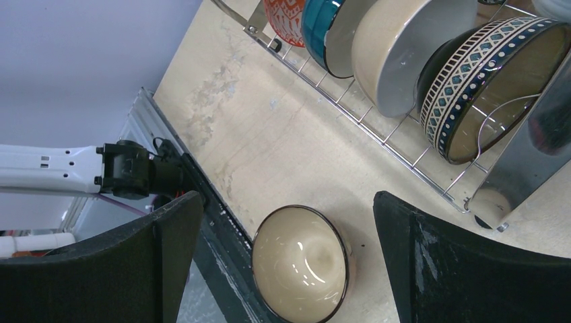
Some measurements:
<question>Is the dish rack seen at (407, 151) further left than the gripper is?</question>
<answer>No</answer>
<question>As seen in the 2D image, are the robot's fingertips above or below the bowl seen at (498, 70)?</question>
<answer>In the 2D image, the robot's fingertips are below the bowl seen at (498, 70).</answer>
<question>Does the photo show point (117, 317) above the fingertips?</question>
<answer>No.</answer>
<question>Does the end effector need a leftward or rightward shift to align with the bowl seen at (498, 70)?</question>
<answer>Looks like right.</answer>
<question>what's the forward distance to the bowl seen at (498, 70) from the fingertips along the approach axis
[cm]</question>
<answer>6.8 centimetres from the fingertips.</answer>
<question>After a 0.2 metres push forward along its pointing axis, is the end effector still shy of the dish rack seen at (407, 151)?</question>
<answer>No</answer>
